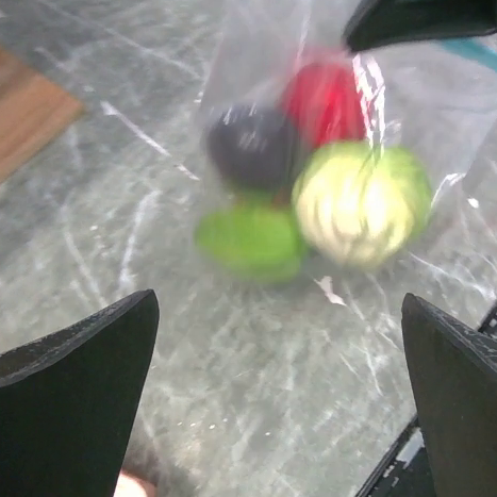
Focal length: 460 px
Tell me if the red fruit is wider than 0.1m. -> no
